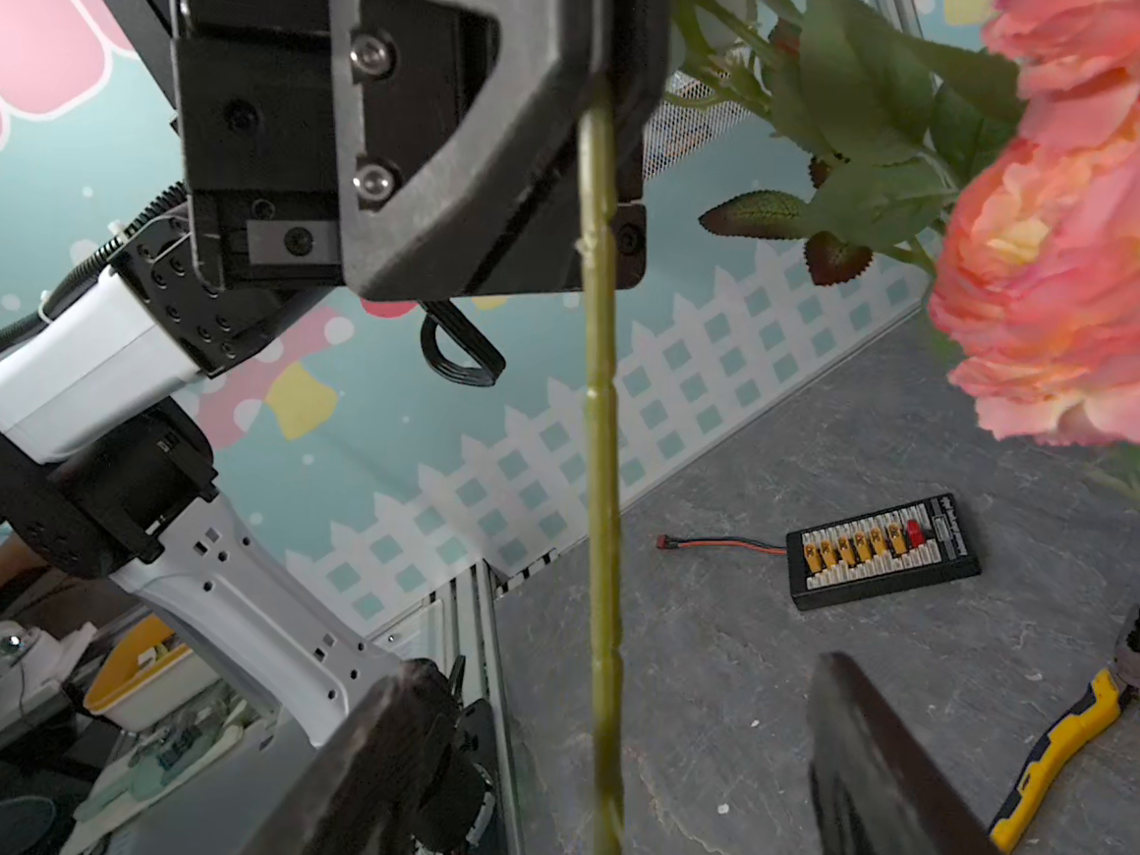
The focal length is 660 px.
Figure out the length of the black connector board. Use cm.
14.1 cm.
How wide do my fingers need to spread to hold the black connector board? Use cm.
6.6 cm.
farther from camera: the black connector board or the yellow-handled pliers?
The black connector board.
